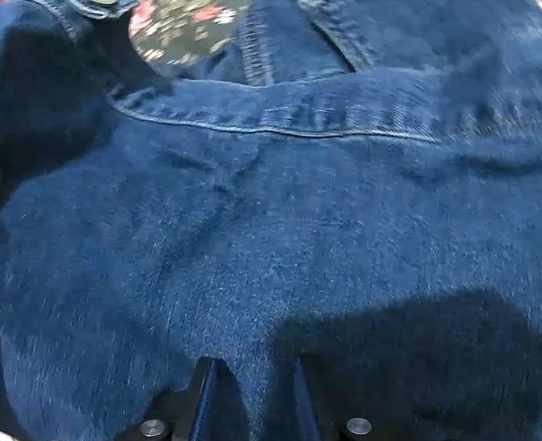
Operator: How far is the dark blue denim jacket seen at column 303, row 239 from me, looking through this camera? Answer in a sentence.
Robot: The dark blue denim jacket seen at column 303, row 239 sits about 11.4 centimeters away.
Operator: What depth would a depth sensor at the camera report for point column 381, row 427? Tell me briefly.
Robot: Somewhere near 6.5 centimeters.
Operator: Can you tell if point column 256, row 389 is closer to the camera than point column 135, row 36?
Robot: Yes
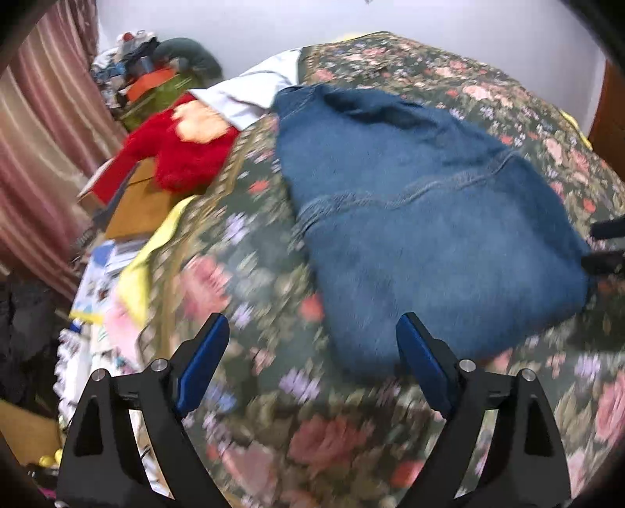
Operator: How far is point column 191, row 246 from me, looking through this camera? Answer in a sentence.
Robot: Point column 191, row 246 sits about 18.5 centimeters away.
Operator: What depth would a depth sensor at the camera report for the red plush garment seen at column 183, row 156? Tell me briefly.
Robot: Somewhere near 33.5 centimeters.
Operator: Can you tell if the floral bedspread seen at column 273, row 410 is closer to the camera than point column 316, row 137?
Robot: Yes
